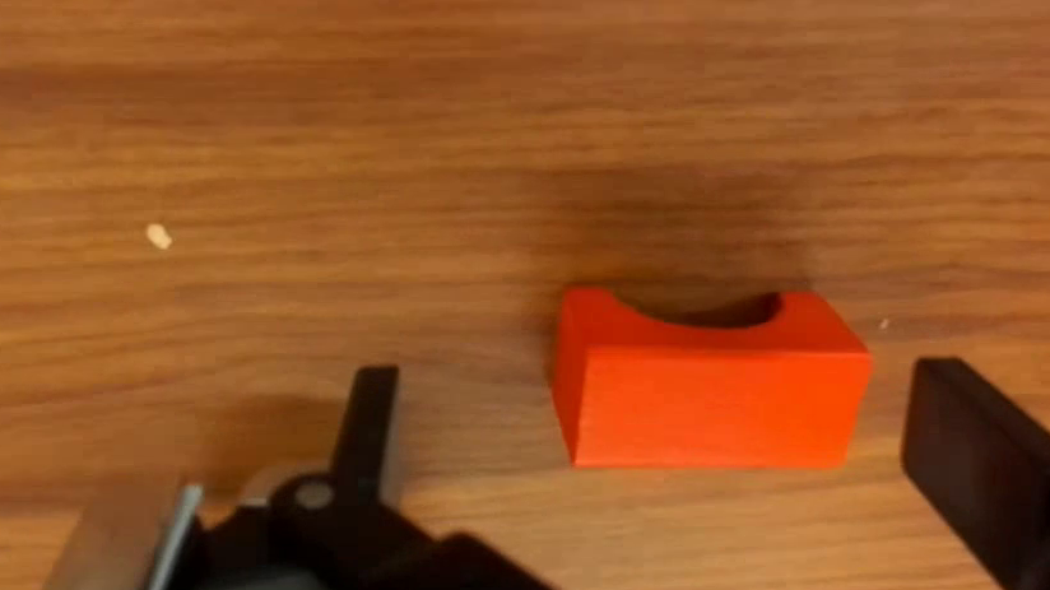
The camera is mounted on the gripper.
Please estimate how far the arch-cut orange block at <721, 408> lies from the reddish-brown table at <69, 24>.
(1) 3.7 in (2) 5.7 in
2
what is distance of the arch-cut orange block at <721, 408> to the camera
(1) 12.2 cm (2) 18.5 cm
2
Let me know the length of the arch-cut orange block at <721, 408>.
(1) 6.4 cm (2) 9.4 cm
1
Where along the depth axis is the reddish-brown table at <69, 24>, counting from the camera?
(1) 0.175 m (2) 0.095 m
1
